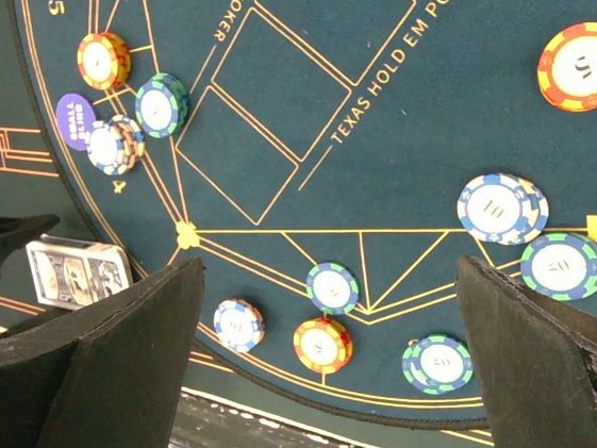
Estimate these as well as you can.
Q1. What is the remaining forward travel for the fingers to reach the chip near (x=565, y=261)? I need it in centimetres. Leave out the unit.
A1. 7.1

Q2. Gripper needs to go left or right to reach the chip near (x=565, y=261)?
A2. right

